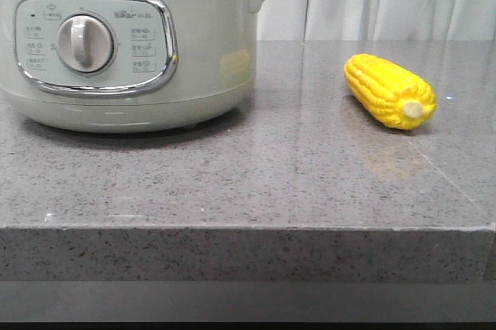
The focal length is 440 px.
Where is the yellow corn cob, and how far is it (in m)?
(394, 96), 0.365 m
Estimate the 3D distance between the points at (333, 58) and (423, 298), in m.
0.639
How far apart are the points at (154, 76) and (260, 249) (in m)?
0.149
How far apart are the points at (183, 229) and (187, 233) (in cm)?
0.3
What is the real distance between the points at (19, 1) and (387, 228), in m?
0.298
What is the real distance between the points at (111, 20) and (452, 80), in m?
0.772
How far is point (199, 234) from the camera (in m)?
0.254
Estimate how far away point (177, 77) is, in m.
0.336
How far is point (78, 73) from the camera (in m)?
0.314
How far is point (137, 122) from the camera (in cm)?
34.1
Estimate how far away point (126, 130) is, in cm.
34.6
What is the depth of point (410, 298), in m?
0.296
